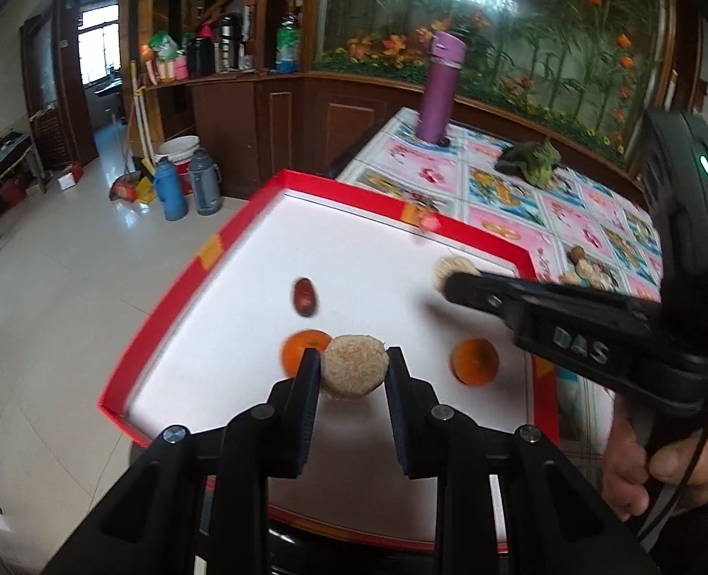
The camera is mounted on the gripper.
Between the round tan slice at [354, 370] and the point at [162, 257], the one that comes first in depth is the round tan slice at [354, 370].
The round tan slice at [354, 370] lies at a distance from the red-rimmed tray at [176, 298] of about 0.135 m.
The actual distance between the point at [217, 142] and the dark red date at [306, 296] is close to 1.549 m.
